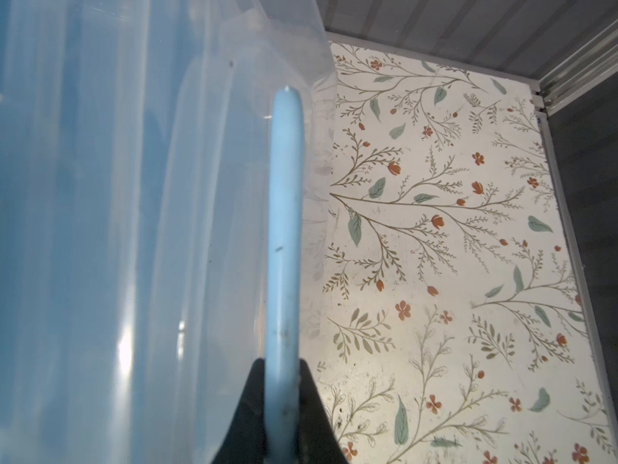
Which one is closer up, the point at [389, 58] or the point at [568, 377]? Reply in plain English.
Of the point at [389, 58] and the point at [568, 377], the lower depth value goes to the point at [568, 377].
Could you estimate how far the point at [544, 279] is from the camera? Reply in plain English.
Measured from the camera, the point at [544, 279] is 321mm away.
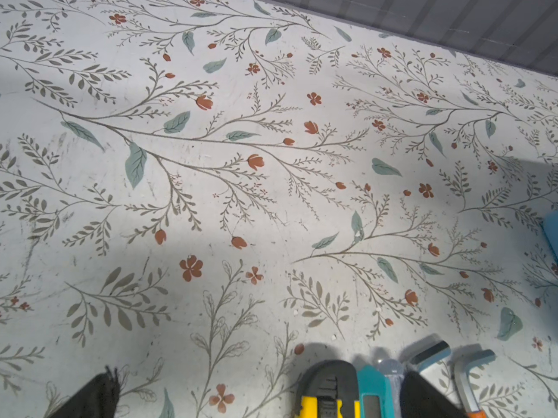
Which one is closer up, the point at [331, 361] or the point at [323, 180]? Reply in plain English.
Of the point at [331, 361] and the point at [323, 180], the lower depth value goes to the point at [331, 361].
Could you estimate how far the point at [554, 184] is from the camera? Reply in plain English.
Measured from the camera, the point at [554, 184] is 364mm away.
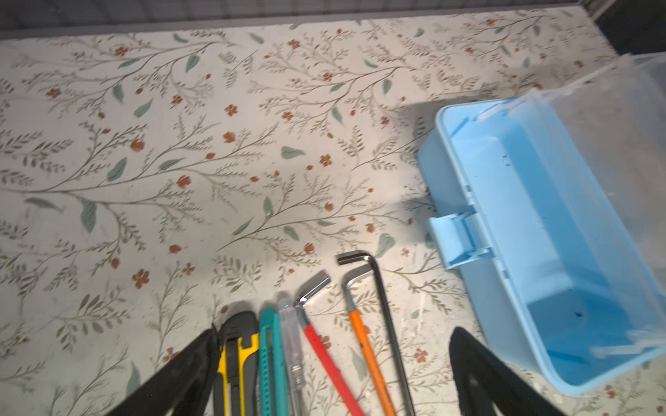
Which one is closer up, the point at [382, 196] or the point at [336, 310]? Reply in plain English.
Of the point at [382, 196] and the point at [336, 310], the lower depth value goes to the point at [336, 310].
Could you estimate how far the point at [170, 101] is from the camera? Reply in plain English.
Measured from the camera, the point at [170, 101] is 308mm away.
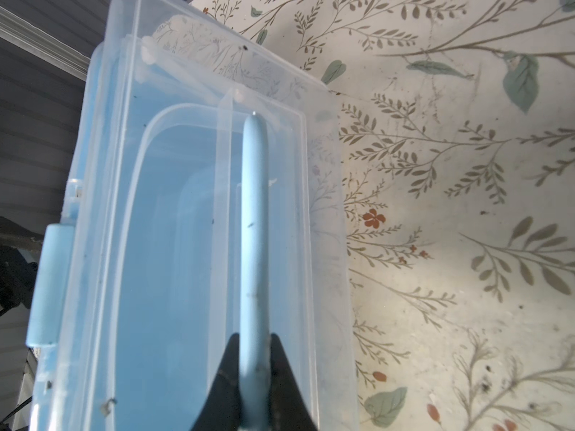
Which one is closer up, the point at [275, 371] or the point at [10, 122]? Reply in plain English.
Of the point at [275, 371] and the point at [10, 122], the lower depth value goes to the point at [275, 371].
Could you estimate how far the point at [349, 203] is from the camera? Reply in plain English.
Measured from the camera, the point at [349, 203] is 205mm away.
